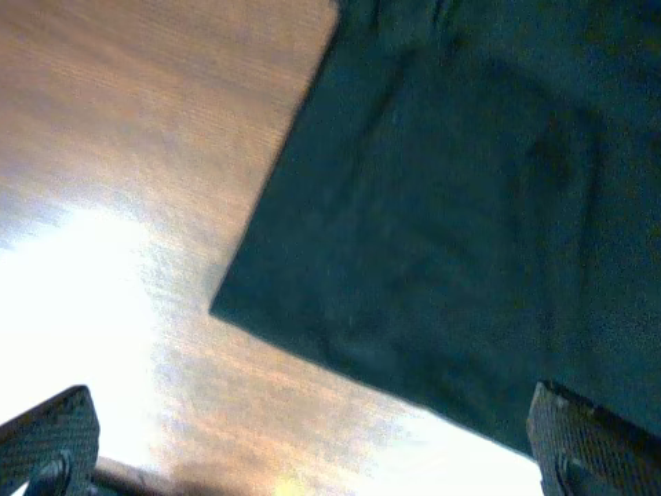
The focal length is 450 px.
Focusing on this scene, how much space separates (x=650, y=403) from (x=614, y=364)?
37 millimetres

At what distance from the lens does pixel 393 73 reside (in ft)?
0.842

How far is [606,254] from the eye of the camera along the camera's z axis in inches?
10.81

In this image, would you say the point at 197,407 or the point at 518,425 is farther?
the point at 197,407

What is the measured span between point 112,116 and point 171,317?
14.0cm

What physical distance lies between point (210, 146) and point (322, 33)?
9.5 centimetres

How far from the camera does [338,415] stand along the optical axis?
1.062 feet

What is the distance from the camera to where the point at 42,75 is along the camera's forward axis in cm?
27.5

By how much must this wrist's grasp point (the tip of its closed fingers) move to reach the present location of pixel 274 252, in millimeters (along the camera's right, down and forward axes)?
(-33, -31, 197)

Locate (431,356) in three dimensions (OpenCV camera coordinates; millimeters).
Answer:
(68, 73, 303)

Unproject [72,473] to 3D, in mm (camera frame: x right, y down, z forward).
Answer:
(-50, 44, 84)

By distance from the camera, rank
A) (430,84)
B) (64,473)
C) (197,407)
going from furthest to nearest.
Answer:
(197,407) > (430,84) > (64,473)

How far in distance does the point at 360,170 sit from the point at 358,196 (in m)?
0.016

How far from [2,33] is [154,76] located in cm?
10.2

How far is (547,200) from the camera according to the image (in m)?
0.269

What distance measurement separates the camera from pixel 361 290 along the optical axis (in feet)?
0.966

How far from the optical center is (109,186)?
291mm

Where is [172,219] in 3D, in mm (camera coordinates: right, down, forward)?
(-105, -19, 294)

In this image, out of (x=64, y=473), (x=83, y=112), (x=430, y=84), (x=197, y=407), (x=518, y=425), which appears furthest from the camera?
(x=197, y=407)

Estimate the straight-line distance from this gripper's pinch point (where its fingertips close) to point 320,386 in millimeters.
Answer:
232

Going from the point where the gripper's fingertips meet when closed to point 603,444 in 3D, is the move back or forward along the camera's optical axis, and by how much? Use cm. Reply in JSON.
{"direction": "back", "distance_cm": 2.2}

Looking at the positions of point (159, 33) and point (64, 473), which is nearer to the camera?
point (64, 473)

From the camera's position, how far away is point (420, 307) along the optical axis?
0.294 meters

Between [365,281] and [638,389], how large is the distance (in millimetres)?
190

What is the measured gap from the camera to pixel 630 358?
0.290m

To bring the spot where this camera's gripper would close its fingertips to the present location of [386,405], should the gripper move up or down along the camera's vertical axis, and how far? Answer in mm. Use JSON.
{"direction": "down", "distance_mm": 78}

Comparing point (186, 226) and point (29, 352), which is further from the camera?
point (29, 352)
